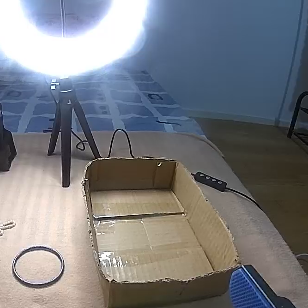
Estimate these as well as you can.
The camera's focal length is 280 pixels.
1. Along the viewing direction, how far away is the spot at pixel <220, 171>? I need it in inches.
Roughly 25.7 in
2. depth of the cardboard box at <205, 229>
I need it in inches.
Roughly 16.2 in
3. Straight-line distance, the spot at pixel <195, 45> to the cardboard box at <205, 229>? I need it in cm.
Roughly 162.3 cm
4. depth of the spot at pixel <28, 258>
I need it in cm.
Roughly 34.1 cm
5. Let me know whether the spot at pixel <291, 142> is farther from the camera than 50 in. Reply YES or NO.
YES
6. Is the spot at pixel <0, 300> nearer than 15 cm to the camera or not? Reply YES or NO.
NO
